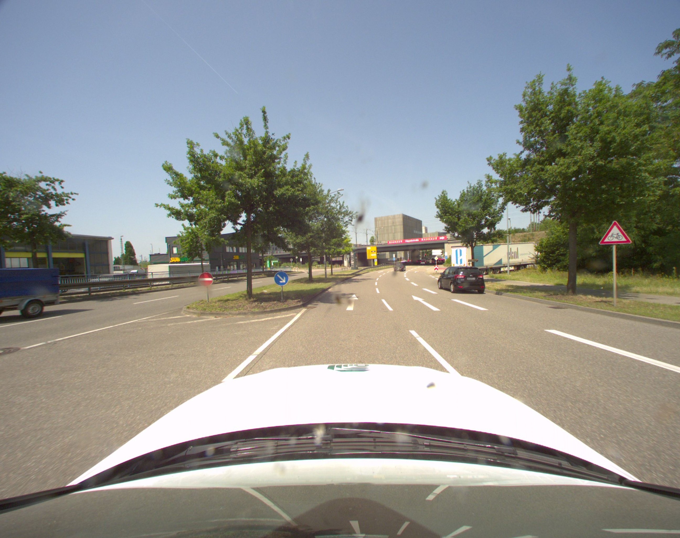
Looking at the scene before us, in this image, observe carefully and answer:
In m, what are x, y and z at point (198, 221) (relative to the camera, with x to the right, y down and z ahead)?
(-5.72, -1.76, 9.99)

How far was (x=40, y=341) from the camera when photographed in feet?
18.7

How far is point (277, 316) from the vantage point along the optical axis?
331 inches

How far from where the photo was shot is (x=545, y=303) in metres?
10.4

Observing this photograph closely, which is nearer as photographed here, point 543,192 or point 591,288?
point 543,192

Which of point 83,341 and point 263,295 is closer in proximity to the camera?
point 83,341

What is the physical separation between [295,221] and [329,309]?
13.1ft

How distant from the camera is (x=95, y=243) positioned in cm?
2956

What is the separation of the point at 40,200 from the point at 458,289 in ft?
70.8

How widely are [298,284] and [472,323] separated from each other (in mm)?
15232

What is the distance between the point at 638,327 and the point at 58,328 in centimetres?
1521

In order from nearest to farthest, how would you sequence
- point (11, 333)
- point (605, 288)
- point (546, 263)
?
point (11, 333), point (605, 288), point (546, 263)

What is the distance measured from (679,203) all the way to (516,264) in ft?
76.1

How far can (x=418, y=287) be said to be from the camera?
60.8 feet

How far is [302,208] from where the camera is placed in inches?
427

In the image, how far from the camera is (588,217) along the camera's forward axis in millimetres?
10042

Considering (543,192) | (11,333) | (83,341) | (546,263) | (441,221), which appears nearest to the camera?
(83,341)

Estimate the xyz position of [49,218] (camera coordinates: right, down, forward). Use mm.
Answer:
(-14804, -2398, 12757)

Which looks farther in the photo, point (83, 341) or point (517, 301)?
point (517, 301)

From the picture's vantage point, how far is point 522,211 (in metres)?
13.0

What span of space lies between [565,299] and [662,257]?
10.3 metres

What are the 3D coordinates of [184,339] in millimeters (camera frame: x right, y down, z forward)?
(-3592, 1582, 5705)

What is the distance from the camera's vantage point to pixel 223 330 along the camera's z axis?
6349 mm
